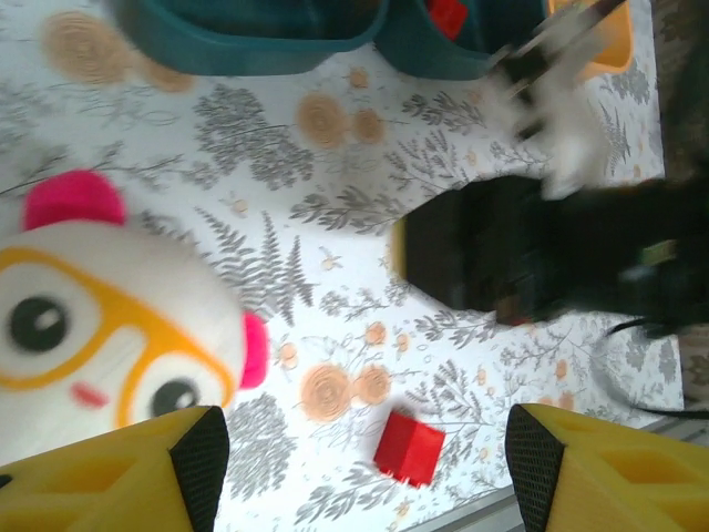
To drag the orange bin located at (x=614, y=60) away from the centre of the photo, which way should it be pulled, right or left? Right
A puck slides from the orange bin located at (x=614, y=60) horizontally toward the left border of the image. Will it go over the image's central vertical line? Yes
